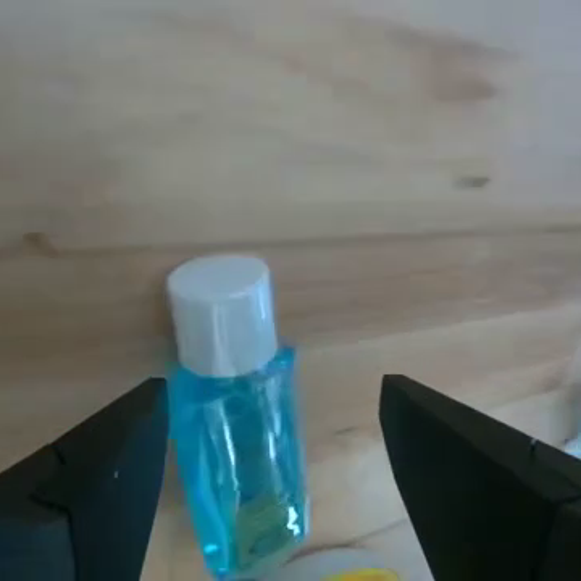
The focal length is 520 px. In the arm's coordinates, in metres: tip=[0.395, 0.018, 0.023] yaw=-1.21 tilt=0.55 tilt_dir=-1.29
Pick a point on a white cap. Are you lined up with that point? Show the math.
White cap: pixel (220, 284)
Going straight down, the gripper lands at: (255, 367)
Error right in the image ≈ -0.005 m
Error up in the image ≈ 0.019 m
Image right, in the arm's axes = (cos(yaw), sin(yaw)) = (cos(-1.21), sin(-1.21)) = (0.353, -0.936)
Image up, in the arm's axes = (-sin(yaw), cos(yaw)) = (0.936, 0.353)
Move = error right * image right + error up * image up = -0.005 * (0.353, -0.936) + 0.019 * (0.936, 0.353) = (0.016, 0.011) m
Goal = tip + move = (0.395, 0.018) + (0.016, 0.011) = (0.411, 0.029) m
Length of the move = sqrt(0.016^2 + 0.011^2) = 0.019 m
Lined up (within 0.02 m)? 0.019 < 0.02, so yes
